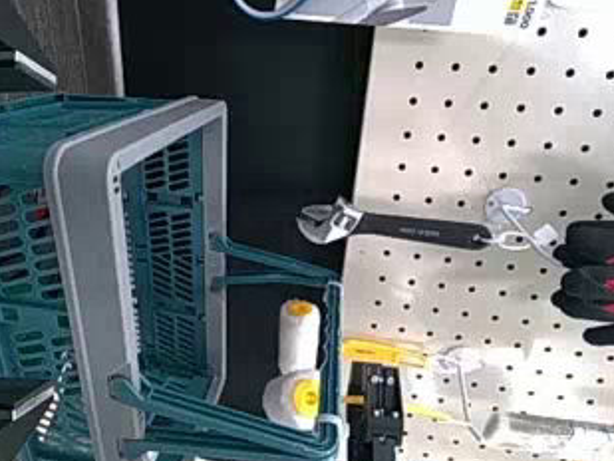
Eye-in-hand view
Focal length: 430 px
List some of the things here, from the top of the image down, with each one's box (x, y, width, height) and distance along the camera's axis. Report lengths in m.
white pegboard hook: [485, 187, 77, 79], 0.381 m
white bottle: [278, 300, 44, 74], 0.450 m
yellow tool: [342, 340, 87, 30], 0.456 m
white bottle: [262, 370, 58, 61], 0.387 m
yellow tool: [344, 395, 121, 30], 0.487 m

